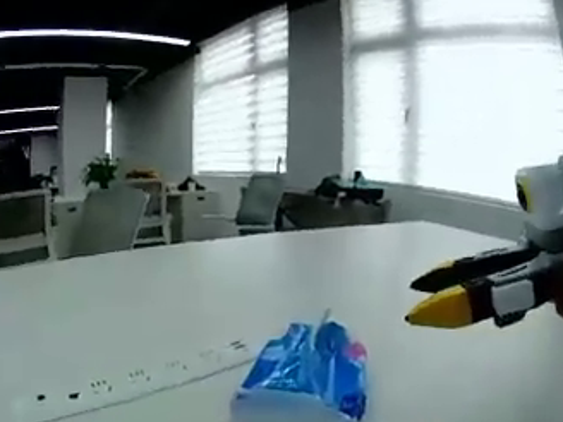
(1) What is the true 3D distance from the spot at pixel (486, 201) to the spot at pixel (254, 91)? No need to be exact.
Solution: approx 2.7m
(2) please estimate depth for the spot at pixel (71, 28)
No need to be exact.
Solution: I'd say 3.2m.
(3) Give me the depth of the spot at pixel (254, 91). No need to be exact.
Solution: Maybe 3.9m.
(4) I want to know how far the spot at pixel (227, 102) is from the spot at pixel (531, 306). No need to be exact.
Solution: Somewhere around 4.3m.
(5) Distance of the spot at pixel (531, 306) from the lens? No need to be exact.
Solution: 0.2m or so.
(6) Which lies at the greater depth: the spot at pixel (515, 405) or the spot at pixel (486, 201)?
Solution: The spot at pixel (486, 201) is farther.
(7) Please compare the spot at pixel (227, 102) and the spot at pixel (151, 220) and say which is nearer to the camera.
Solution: The spot at pixel (151, 220) is closer to the camera.
